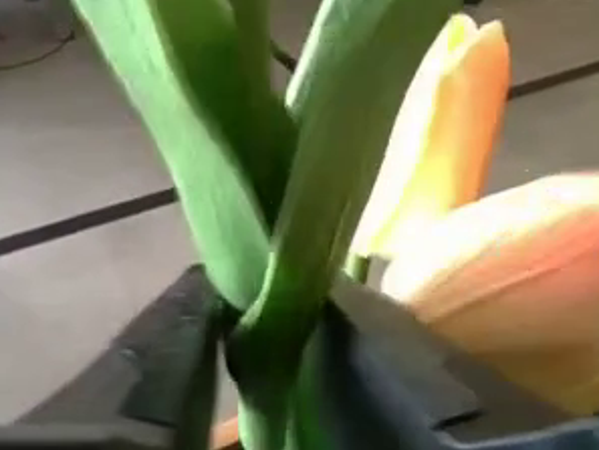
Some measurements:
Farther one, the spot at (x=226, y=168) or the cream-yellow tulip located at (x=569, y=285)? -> The cream-yellow tulip located at (x=569, y=285).
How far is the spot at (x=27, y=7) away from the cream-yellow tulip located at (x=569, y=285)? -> 343 centimetres.
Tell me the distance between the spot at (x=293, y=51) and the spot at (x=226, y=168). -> 284 centimetres.
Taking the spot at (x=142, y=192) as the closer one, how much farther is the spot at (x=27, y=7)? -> 106 centimetres.
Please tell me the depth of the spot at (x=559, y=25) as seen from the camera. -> 311 centimetres.
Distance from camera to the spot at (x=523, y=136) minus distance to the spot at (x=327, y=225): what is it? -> 227 centimetres.
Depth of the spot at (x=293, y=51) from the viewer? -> 283 centimetres.
